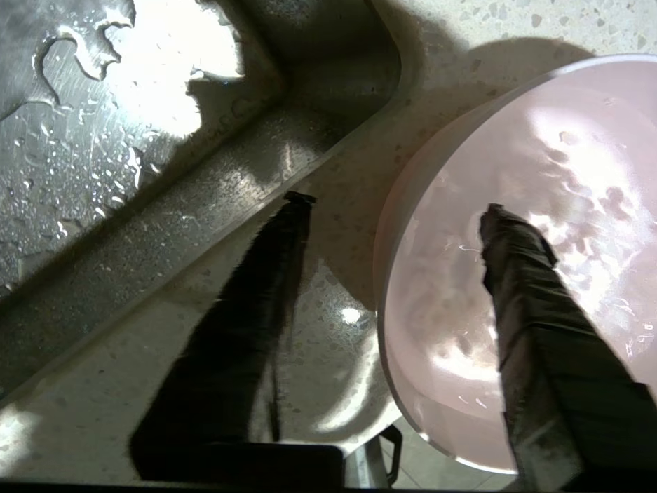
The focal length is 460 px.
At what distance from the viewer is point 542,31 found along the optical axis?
0.482 ft

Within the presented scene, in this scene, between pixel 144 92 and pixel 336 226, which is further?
pixel 144 92

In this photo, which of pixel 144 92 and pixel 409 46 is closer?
pixel 409 46

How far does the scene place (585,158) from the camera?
15.0cm

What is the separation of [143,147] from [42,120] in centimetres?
6.3

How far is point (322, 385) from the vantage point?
0.165 meters

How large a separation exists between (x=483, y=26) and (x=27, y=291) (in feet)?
1.167

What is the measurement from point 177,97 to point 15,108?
0.101 m

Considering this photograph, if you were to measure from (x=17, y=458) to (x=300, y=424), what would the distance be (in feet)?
0.290

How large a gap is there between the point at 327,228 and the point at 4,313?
0.321 m

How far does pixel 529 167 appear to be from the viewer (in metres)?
0.150

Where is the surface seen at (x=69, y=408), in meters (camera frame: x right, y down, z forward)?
(-0.078, 0.049, 0.140)

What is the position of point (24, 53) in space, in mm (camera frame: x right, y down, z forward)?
(-190, -121, 294)

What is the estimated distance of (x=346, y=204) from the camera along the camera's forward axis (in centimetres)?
14.2

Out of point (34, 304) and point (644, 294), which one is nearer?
point (644, 294)

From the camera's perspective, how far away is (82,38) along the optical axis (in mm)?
297

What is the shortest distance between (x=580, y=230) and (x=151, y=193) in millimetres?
287

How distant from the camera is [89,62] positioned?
0.992 ft

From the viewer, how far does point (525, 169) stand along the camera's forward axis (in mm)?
150

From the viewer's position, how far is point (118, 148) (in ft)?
1.066

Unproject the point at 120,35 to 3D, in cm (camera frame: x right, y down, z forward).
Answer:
(-13.4, -13.6, 30.0)
